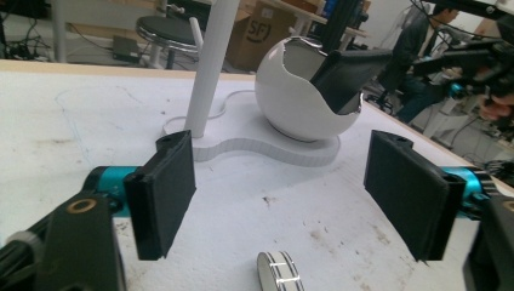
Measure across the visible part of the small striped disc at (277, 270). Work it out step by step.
Physical size ≈ 2.6 cm
Edge pixels: (257, 270), (297, 270)
Size in the image = 297 - 257 = 40 px
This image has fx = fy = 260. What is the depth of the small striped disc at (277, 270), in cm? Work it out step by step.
Depth = focal length * physical size / size in the image = 260 * 2.6 / 40 = 16.9 cm
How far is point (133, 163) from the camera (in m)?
0.218
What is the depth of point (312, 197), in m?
0.263
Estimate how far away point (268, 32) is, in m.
2.518
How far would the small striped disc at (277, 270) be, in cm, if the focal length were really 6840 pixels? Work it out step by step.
Depth = focal length * physical size / size in the image = 6840 * 2.6 / 40 = 444.6 cm
